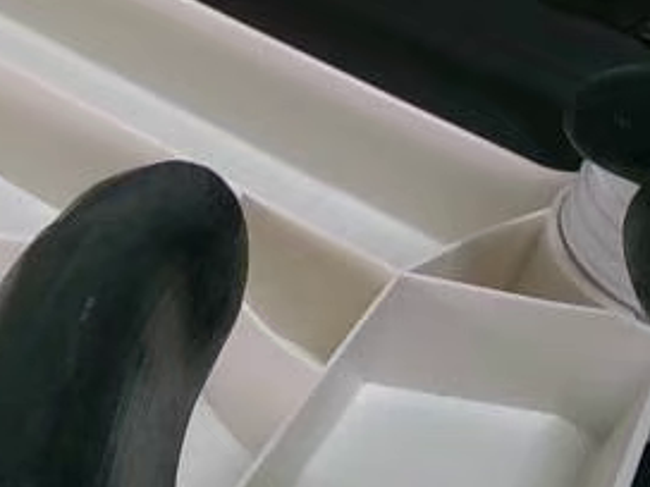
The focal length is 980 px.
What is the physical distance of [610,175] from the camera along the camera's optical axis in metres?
0.175

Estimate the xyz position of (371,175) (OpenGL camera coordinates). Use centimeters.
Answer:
(1.1, 1.5, -21.5)

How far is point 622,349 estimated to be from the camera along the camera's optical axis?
0.183 metres

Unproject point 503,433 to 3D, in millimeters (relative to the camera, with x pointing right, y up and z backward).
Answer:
(35, -37, -194)

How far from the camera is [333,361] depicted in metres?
0.177

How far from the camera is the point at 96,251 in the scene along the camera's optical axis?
76 millimetres

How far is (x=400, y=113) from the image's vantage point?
0.708ft

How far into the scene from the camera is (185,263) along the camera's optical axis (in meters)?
0.084

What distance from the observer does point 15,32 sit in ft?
0.757

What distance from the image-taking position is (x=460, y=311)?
18.8cm

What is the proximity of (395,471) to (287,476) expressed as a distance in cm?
2.9

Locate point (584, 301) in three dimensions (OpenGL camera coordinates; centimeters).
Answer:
(5.0, -1.1, -18.8)

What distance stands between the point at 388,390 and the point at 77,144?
84 millimetres

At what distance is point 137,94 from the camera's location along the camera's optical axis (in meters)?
0.228
